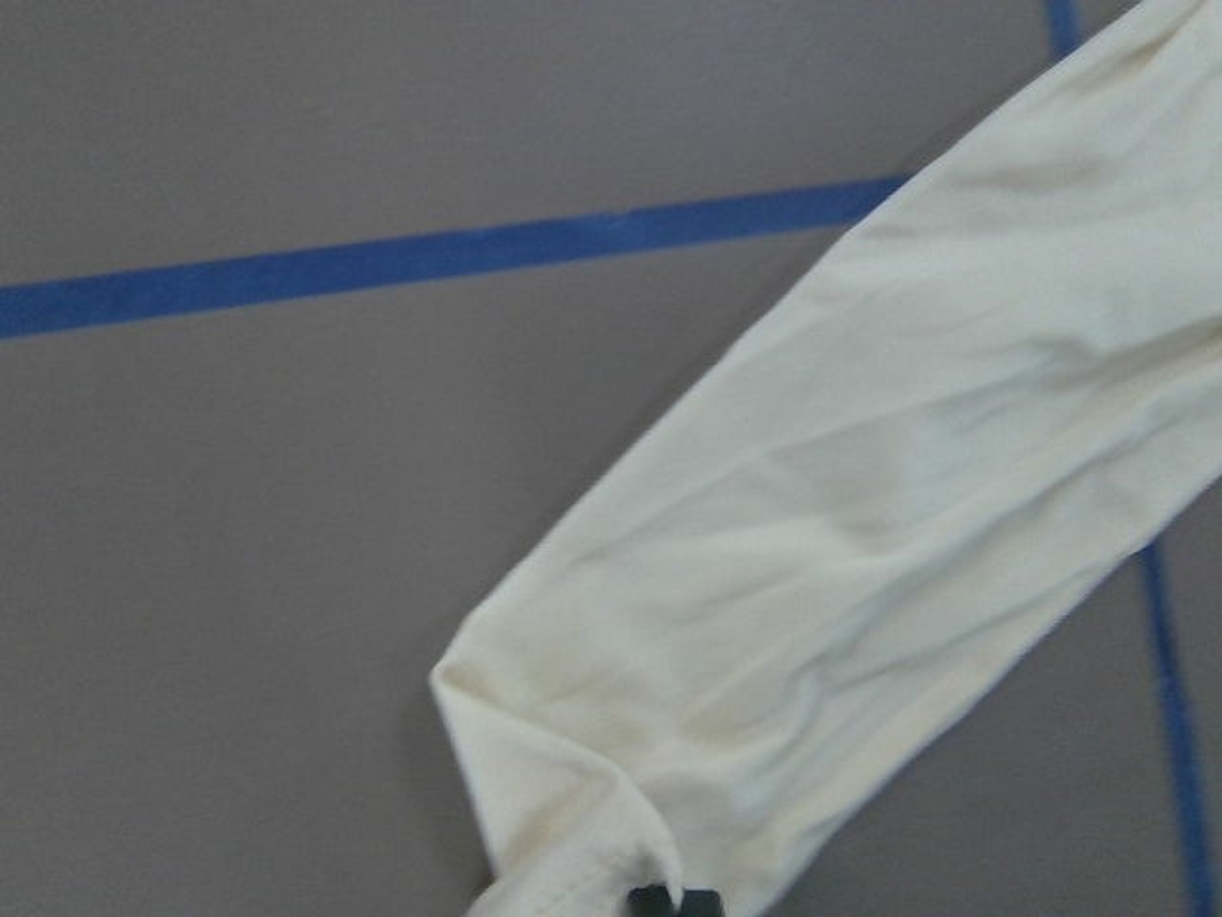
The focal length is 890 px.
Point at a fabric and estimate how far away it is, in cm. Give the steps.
Location: (974, 409)
Edge pixels: (736, 342), (1028, 647)
Span in pixels = √((1028 − 736)² + (647 − 342)²) = 422 px
Actual span ≈ 10.7 cm
Depth = focal length × actual span ÷ span in pixels = 890 × 10.7 ÷ 422 = 22.6 cm
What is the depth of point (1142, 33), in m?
0.245
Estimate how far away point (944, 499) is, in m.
0.217
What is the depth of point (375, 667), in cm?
18.6
